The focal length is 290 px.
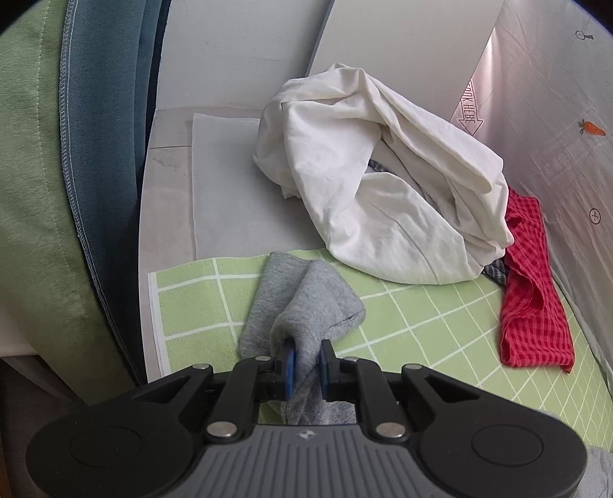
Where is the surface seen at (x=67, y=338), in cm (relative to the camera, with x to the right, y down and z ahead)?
(-31.6, 7.8, 27.5)

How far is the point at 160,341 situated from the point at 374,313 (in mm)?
163

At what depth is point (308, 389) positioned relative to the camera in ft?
0.443

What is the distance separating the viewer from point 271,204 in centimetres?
27.7

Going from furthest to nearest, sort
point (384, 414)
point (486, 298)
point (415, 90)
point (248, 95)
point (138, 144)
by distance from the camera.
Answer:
point (415, 90) → point (248, 95) → point (486, 298) → point (138, 144) → point (384, 414)

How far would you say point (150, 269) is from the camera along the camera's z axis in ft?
0.636

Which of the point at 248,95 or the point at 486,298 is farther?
the point at 248,95

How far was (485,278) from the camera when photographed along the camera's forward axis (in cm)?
31.8

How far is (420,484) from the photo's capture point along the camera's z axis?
1.62 inches

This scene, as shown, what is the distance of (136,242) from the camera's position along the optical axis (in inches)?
10.47

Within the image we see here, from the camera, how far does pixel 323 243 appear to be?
26.2 cm

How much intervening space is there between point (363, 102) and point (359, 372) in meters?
0.284

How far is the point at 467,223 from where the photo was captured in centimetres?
27.1

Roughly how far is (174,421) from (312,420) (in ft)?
0.296

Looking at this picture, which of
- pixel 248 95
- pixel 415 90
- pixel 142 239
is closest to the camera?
pixel 142 239

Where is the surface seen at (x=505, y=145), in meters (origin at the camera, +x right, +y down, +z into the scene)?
(0.454, -0.305, 0.483)

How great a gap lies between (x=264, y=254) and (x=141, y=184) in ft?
0.585

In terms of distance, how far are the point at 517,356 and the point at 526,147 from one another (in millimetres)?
491

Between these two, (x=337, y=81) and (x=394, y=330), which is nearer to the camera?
(x=394, y=330)

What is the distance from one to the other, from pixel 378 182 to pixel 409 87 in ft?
1.244

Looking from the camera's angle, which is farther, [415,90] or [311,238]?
[415,90]

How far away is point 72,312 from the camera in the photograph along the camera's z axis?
257mm

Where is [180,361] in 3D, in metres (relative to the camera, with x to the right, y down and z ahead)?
(-0.077, 0.050, 0.159)
